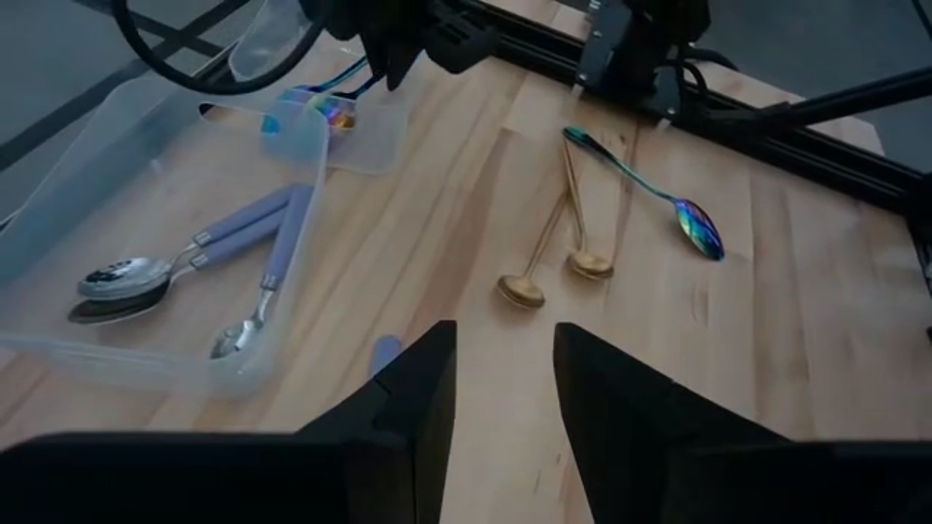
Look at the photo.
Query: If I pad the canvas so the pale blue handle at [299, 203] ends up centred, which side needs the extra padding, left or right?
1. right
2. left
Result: 2
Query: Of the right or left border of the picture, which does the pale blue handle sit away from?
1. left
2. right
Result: 2
